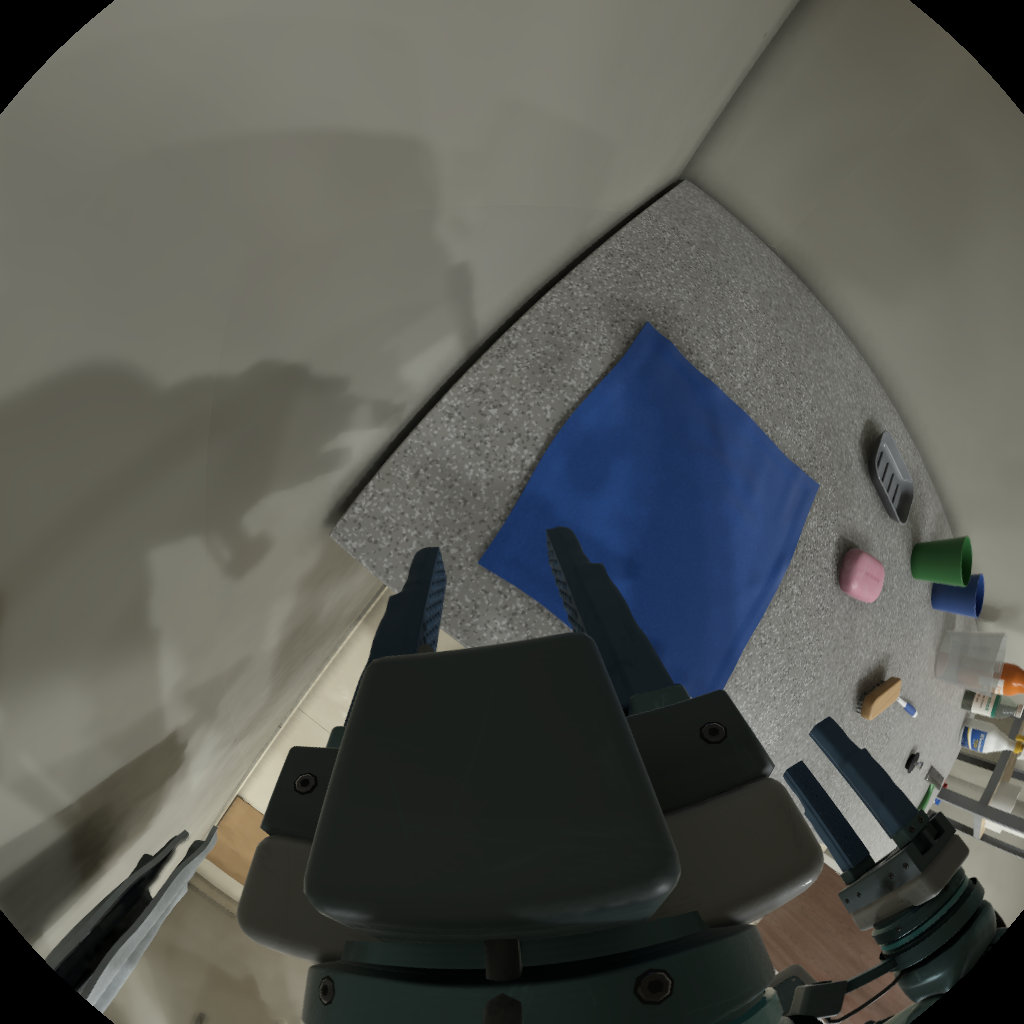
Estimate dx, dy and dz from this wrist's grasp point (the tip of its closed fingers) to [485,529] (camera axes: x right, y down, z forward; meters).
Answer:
(-0.013, -0.005, 0.127)

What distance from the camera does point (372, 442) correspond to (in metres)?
0.27

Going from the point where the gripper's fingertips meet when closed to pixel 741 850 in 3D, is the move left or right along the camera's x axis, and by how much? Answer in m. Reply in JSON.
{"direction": "right", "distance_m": 0.036}

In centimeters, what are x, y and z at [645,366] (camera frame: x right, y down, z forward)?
(11.9, -13.0, 31.8)

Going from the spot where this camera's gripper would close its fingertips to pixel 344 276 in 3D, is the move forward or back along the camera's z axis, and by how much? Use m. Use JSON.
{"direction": "back", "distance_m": 0.053}

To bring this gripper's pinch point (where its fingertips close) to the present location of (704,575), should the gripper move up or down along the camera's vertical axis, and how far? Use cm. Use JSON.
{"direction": "down", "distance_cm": 3.7}

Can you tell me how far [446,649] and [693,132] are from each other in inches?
51.54

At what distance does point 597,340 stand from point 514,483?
0.15 m

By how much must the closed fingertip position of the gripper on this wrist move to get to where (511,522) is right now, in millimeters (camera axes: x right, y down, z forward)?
(7, -11, 125)

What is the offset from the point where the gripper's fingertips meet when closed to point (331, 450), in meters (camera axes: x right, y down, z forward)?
(-0.100, -0.055, 0.046)

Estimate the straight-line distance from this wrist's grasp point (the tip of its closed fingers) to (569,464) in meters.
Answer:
0.16

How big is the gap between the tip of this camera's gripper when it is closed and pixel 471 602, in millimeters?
134

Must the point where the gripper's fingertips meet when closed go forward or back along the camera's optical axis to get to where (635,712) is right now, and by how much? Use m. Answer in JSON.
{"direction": "back", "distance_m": 0.100}

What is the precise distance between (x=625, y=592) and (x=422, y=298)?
255 mm

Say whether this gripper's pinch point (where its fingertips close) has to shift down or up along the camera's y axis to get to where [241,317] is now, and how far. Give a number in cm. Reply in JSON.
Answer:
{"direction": "up", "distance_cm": 7.6}

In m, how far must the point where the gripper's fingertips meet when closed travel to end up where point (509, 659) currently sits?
0.12

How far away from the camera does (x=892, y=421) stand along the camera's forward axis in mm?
384

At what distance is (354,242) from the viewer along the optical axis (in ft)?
0.34

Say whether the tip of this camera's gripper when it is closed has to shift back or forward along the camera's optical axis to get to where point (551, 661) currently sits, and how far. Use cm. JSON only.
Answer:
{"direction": "back", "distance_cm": 12.4}

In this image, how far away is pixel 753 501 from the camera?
1.066 feet
